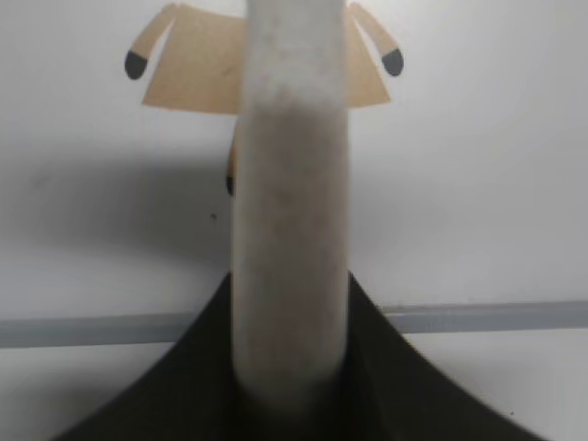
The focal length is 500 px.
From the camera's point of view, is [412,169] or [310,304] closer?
[310,304]

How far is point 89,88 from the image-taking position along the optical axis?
4.90 inches

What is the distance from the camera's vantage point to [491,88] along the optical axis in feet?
0.408

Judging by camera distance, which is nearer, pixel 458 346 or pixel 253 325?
pixel 253 325

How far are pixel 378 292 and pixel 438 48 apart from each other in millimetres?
64

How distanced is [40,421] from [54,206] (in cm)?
6.8

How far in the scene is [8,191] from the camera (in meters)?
0.131

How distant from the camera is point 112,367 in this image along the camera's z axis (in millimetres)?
149

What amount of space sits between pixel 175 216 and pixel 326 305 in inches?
2.66

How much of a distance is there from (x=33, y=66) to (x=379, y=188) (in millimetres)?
91

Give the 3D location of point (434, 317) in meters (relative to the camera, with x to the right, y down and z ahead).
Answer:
(0.039, 0.027, 0.140)

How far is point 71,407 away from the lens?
152 mm

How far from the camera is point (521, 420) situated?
15.1 centimetres

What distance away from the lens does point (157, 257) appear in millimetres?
135

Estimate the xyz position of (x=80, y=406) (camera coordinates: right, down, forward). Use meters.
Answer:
(-0.063, 0.055, 0.152)

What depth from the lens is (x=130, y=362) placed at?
14.8cm

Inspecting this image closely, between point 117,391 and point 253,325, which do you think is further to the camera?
point 117,391

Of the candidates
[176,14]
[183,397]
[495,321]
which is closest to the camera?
[183,397]

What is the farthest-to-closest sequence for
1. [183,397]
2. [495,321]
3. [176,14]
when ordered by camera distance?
1. [495,321]
2. [176,14]
3. [183,397]

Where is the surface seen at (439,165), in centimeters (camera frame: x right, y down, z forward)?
(3.7, -1.4, 12.9)

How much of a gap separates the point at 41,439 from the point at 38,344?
3.2 centimetres

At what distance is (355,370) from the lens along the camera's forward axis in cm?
8.2
